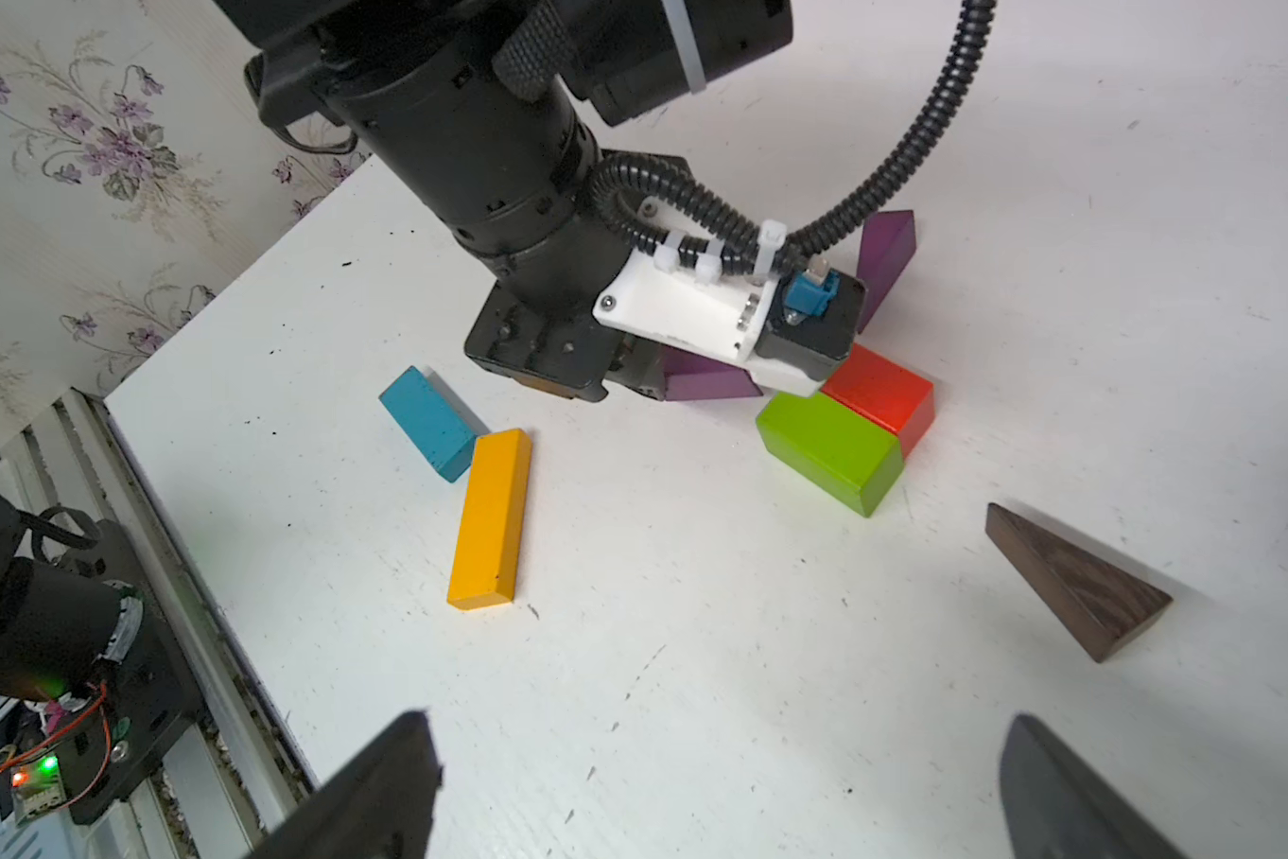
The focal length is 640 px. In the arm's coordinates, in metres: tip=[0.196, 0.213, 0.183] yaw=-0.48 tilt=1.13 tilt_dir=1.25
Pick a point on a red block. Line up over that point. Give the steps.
Red block: at (869, 385)
Spot straight below the gripper: (851, 840)
Gap right in the image ~ 0.033 m
Gap up in the image ~ 0.162 m
Image right, in the arm's axes = (cos(yaw), sin(yaw)) = (cos(-0.48), sin(-0.48)) = (0.887, -0.462)
Image up, in the arm's axes = (-sin(yaw), cos(yaw)) = (0.462, 0.887)
Move = gap right * image right + gap up * image up = 0.033 * (0.887, -0.462) + 0.162 * (0.462, 0.887) = (0.104, 0.128) m
New position = tip + move = (0.196, 0.213) + (0.104, 0.128) = (0.300, 0.341) m
Distance to move = sqrt(0.104**2 + 0.128**2) = 0.165 m
Lined up before the move (within 0.02 m)? 0.165 >= 0.02, so no
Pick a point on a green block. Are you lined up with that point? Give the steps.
Green block: at (825, 441)
Spot straight below the gripper: (851, 840)
Gap right in the image ~ 0.010 m (measured parallel to the ground, though from here the point appears left of the landing spot)
Gap up in the image ~ 0.139 m
Image right, in the arm's axes = (cos(yaw), sin(yaw)) = (cos(-0.48), sin(-0.48)) = (0.887, -0.462)
Image up, in the arm's axes = (-sin(yaw), cos(yaw)) = (0.462, 0.887)
Move = gap right * image right + gap up * image up = 0.010 * (0.887, -0.462) + 0.139 * (0.462, 0.887) = (0.073, 0.119) m
New position = tip + move = (0.196, 0.213) + (0.073, 0.119) = (0.269, 0.332) m
Distance to move = sqrt(0.073**2 + 0.119**2) = 0.140 m
Lined up (within 0.02 m)? 0.140 >= 0.02, so no
